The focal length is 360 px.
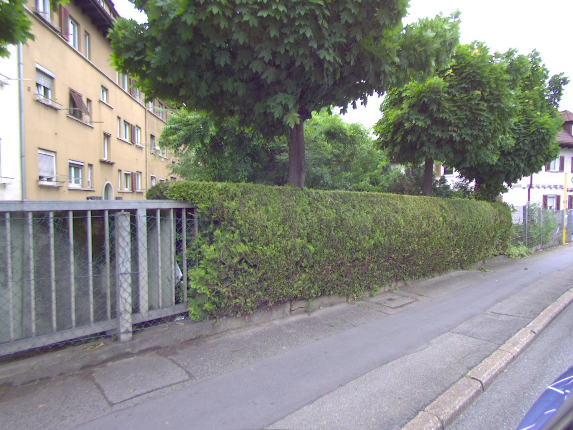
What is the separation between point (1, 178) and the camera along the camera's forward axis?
10.5 m

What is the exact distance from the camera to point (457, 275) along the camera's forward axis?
7.63 meters

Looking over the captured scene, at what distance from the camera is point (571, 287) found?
7119 mm

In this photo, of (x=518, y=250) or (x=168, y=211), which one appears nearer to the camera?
(x=168, y=211)

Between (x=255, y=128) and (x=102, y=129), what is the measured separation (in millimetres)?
16009

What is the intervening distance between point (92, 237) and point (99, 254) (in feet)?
0.73

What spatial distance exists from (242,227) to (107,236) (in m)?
1.32

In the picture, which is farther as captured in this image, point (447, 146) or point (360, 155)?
point (360, 155)

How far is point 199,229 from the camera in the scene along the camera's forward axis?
3.69 m

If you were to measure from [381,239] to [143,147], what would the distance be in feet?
75.0

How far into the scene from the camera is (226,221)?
3725 mm

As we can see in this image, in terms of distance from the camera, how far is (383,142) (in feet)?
28.0

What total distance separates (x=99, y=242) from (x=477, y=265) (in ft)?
29.2

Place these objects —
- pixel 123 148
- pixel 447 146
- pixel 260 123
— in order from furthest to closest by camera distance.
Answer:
1. pixel 123 148
2. pixel 447 146
3. pixel 260 123

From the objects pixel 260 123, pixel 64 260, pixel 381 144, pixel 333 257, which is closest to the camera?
pixel 64 260

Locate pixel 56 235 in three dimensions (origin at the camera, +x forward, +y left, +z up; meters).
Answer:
(2.87, 1.90, -0.16)

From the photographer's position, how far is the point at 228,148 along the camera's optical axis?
41.2 ft

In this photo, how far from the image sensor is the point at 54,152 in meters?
13.7

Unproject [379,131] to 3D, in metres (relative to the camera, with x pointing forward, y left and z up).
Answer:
(7.73, -2.01, 1.73)

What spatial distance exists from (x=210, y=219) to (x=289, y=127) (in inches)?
67.2

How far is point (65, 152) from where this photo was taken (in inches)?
566

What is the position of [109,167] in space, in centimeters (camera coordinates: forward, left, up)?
(1870, 952, 246)

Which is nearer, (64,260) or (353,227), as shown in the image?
(64,260)
